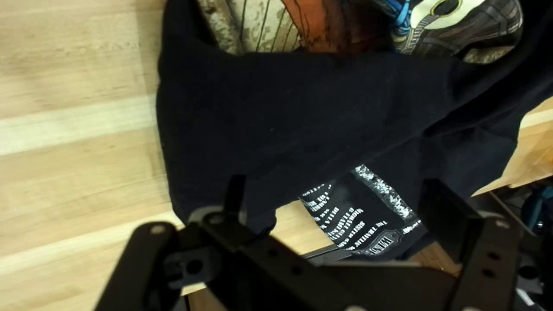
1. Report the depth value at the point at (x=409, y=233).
32.9 cm
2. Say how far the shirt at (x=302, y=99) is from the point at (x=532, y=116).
43.5 cm
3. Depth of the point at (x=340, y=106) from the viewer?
19.0 cm
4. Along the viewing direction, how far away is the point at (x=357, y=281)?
8.6 cm
